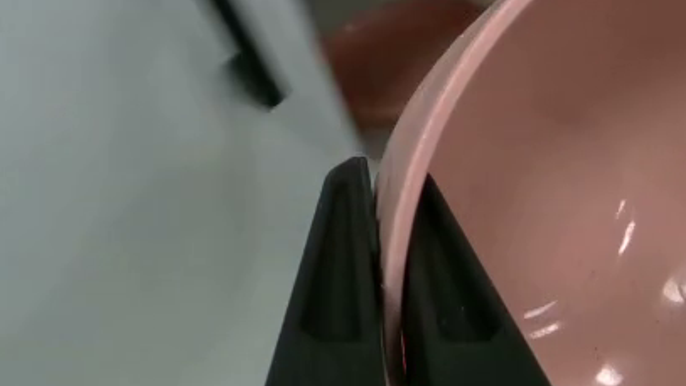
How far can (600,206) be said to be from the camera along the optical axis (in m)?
0.16

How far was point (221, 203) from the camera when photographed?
0.26 m

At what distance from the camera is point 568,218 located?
0.529 feet

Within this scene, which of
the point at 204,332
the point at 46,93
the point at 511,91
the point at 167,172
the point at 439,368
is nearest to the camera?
the point at 439,368

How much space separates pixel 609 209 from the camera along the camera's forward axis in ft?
0.53

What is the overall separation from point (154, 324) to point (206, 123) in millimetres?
97

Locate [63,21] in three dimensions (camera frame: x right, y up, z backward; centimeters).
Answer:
(-9.0, 5.5, -18.1)

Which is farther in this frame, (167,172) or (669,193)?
(167,172)

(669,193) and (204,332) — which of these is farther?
(204,332)

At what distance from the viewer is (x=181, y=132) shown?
22.6cm

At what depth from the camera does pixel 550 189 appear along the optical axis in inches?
6.22

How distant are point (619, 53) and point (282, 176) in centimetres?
17.1

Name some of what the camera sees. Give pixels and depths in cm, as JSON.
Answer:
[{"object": "bowl", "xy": [646, 223], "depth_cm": 16.2}]

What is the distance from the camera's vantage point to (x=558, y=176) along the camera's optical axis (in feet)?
0.52

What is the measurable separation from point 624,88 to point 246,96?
0.15m

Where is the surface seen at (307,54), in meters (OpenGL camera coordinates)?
(-0.016, 0.062, -0.255)

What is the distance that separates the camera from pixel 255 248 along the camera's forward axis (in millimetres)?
281

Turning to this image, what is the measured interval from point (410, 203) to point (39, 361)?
201mm
